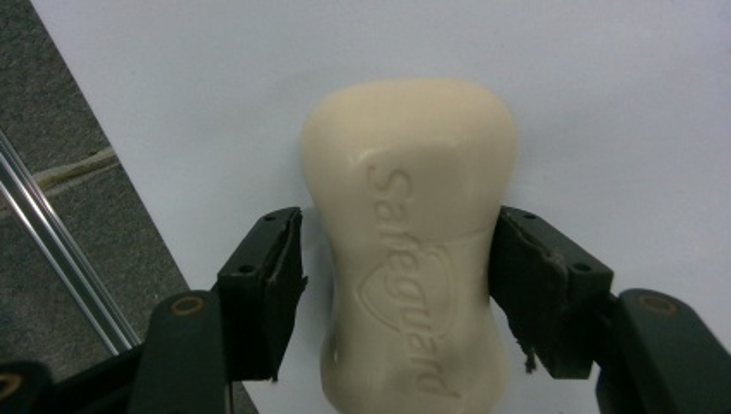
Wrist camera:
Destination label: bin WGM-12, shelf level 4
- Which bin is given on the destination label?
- Bin WGM-12
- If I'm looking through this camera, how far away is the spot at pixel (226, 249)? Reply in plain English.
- The spot at pixel (226, 249) lies at roughly 12.6 cm from the camera.
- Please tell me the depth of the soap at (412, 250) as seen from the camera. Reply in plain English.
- From the viewpoint of this photo, the soap at (412, 250) is 8.2 cm away.
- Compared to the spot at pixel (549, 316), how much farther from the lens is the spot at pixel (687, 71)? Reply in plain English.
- The front-to-back separation from the spot at pixel (549, 316) back to the spot at pixel (687, 71) is 3.0 cm.
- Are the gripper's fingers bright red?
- No, the gripper's fingers are black.
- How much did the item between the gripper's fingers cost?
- The photo doesn't show its price, so I can't tell.
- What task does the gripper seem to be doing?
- Grasping a bar of soap
